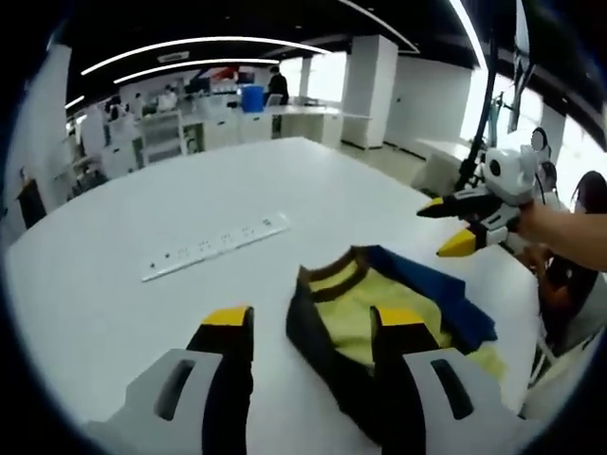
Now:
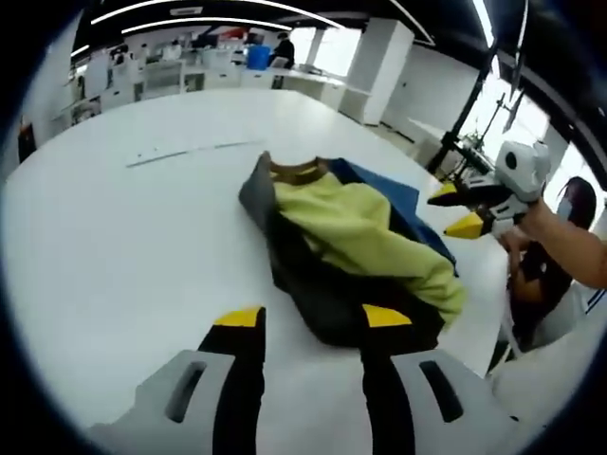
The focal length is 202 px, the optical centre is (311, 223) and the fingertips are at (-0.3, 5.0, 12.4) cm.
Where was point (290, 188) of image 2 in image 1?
[334, 302]
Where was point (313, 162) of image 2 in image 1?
[350, 254]
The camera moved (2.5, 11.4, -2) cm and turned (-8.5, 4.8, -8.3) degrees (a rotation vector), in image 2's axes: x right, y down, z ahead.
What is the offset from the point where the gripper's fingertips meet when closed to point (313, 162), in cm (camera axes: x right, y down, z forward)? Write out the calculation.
In image 1: (350, 254)
Lens distortion: small
Without the rotation = (350, 254) rotated by (8.5, -4.8, 8.3) degrees = (330, 228)
Disparity in y = 228 - 162 = 66 px
Pixels from centre = 228 - 223 = 5 px
Depth = (focal length * move down - pixels from centre * move ahead) / disparity = (202 * 11.4 - 5 * (-2)) / 66 = (2302.8 - (-10)) / 66 = 2312.8 / 66 = 35.0 cm
Right of the camera ~ 0.3 cm
Down from the camera ~ -10.9 cm
From the fingertips = (right, down, depth) - fingertips = (0.3, -10.9, 35.0) - (-0.3, 5.0, 12.4) = (0.6, -15.9, 22.6) cm
If I closed now, would that point be between the fingertips? no
